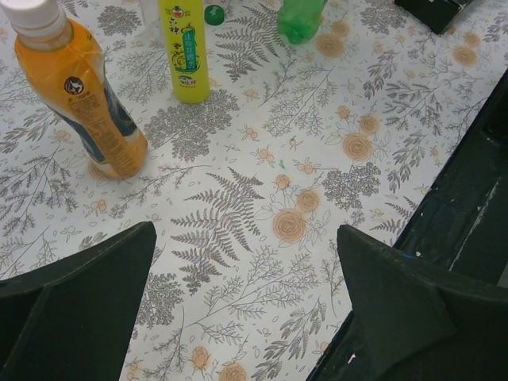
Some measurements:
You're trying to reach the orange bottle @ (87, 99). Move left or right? left
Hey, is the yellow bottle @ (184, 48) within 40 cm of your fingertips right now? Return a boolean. true
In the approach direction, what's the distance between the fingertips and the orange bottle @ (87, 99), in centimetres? 13
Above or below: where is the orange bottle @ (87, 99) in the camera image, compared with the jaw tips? above
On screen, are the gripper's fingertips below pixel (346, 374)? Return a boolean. false
